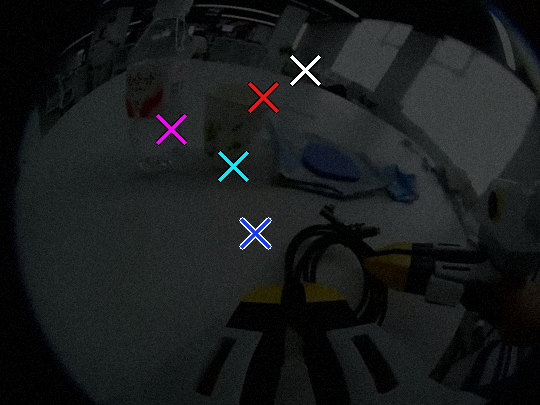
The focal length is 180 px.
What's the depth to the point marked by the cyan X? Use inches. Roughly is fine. 7 in
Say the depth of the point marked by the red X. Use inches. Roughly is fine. 6 in
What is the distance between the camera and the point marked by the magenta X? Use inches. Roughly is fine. 5 in
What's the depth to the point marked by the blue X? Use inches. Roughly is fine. 6 in
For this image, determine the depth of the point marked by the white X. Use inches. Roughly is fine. 102 in
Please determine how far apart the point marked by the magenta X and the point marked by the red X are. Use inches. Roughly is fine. 4 in
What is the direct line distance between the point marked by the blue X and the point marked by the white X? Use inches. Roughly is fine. 140 in
